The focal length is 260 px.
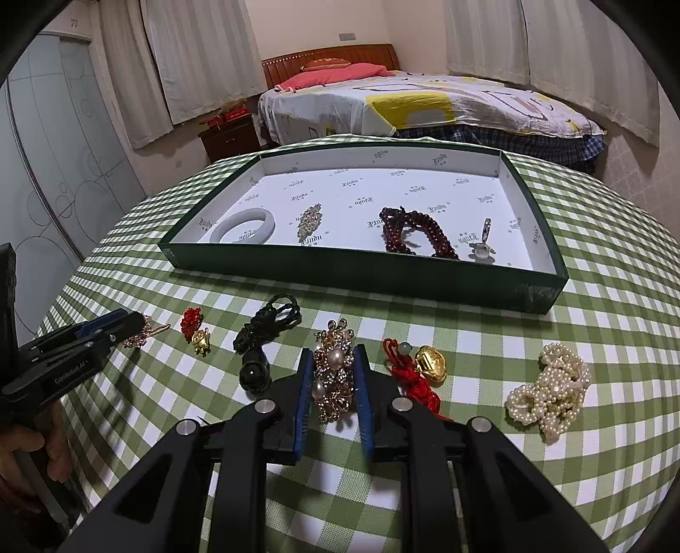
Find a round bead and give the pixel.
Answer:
(260, 339)

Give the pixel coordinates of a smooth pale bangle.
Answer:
(242, 227)

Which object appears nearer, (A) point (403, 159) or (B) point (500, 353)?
(B) point (500, 353)

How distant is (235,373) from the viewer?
0.480 ft

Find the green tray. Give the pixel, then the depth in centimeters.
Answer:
[366, 272], 15.4 centimeters

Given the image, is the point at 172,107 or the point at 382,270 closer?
the point at 382,270

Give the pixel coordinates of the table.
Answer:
(594, 323)

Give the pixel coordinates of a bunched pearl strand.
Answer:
[551,389]

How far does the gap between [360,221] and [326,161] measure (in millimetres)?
146

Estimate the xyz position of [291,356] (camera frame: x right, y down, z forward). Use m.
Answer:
(-0.023, 0.037, 0.148)

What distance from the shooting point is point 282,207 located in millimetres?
269

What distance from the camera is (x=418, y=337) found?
5.50 inches

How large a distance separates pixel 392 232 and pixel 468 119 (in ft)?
1.848

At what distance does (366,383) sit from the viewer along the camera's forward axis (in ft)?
0.296

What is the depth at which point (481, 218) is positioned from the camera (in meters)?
0.197

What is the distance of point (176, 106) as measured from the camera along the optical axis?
151.9 centimetres

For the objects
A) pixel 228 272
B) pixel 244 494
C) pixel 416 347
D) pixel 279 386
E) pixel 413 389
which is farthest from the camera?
pixel 228 272

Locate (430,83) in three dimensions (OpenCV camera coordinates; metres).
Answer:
(0.382, -0.798, 0.704)

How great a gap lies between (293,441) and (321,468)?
5.5 cm

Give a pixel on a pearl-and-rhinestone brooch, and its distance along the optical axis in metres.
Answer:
[332, 374], 0.117 metres

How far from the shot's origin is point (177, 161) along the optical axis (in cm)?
196.8

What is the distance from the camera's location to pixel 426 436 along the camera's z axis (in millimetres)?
60

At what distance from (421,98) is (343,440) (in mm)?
623
